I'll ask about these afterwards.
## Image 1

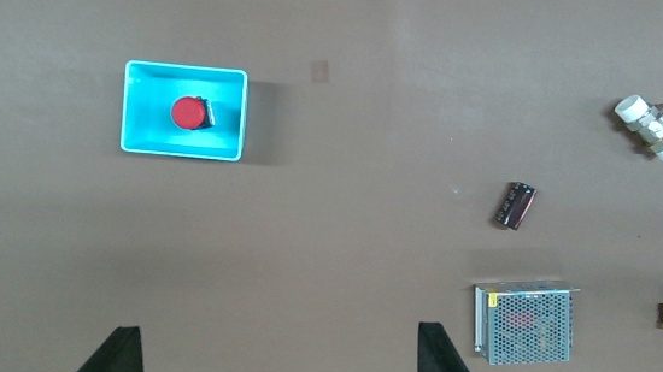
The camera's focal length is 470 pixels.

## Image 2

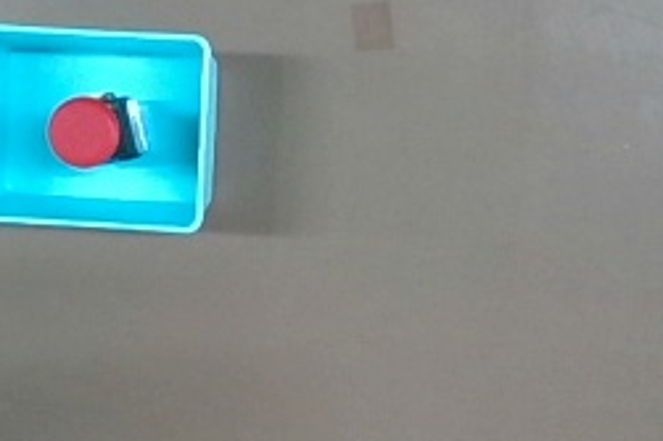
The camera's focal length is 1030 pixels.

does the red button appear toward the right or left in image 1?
Left.
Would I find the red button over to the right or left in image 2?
Left.
